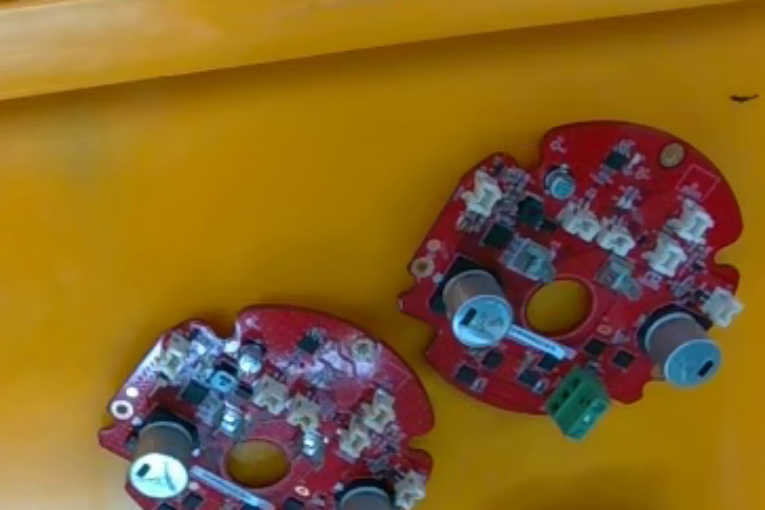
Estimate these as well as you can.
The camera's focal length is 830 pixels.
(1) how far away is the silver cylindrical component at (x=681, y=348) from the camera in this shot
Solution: around 23 cm
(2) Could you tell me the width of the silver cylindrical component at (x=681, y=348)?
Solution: around 2 cm
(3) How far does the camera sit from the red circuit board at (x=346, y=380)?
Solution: around 23 cm
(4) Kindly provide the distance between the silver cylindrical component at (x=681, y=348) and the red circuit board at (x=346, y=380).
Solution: around 9 cm
